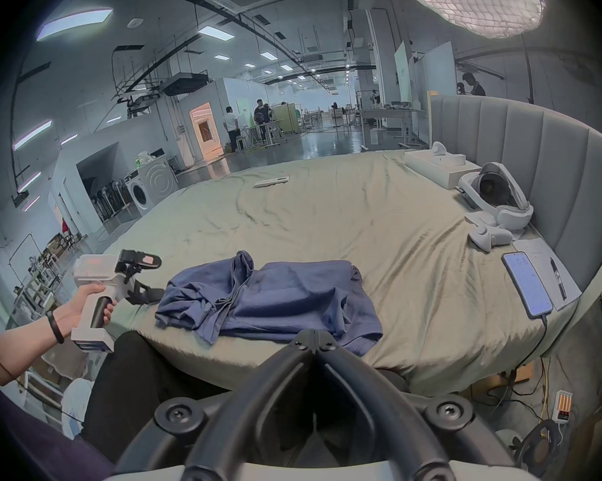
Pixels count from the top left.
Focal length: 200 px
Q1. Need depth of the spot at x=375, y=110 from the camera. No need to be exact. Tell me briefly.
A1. 2.6 metres.

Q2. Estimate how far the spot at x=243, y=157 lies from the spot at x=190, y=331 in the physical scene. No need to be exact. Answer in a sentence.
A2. I get 5.4 metres.

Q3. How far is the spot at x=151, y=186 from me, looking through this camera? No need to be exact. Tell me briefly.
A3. Somewhere near 2.2 metres.

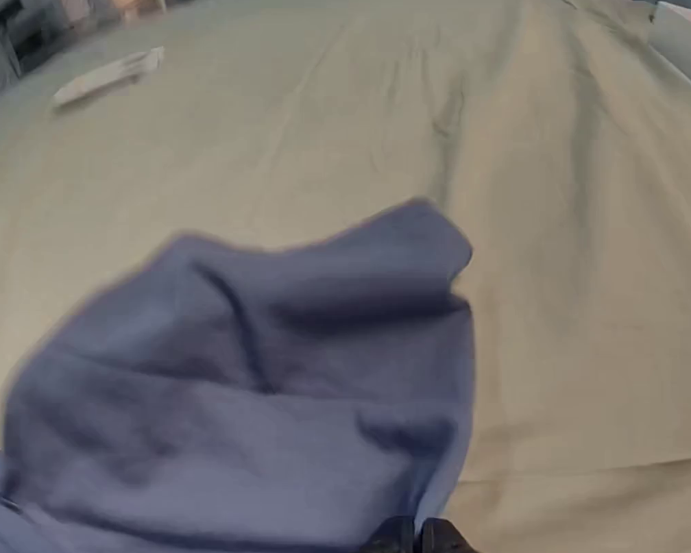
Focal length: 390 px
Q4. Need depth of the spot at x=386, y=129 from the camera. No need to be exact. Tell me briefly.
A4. 0.2 metres.

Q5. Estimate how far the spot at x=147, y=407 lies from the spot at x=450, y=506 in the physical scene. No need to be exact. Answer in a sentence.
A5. I get 0.1 metres.

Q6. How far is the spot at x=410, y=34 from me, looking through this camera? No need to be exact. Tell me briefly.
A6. Somewhere near 0.3 metres.

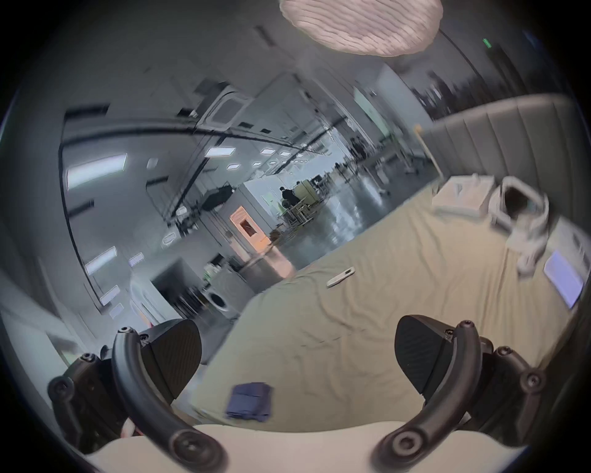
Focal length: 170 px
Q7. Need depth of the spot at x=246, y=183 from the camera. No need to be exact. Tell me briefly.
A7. 7.4 metres.

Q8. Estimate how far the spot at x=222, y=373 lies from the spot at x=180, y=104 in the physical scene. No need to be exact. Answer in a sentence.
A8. I get 5.9 metres.

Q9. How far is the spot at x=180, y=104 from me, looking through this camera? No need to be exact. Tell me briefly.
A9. Somewhere near 3.3 metres.

